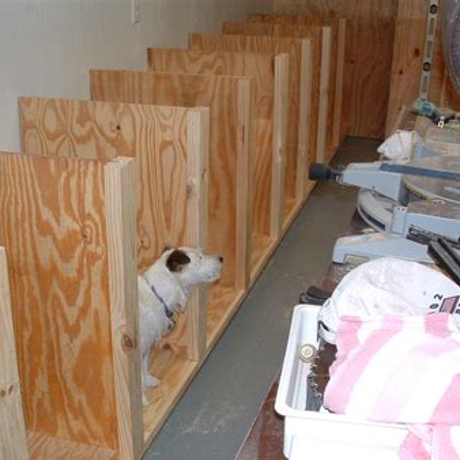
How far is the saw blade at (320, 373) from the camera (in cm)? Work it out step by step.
Opposite edges: (327, 343), (310, 411)
Actual span ≈ 9.4 cm
Span in the image = √((327 - 310)² + (411 - 343)²) = 70 px
Focal length ≈ 620 px
Depth = focal length × actual span / span in the image = 620 × 9.4 / 70 = 83.3 cm
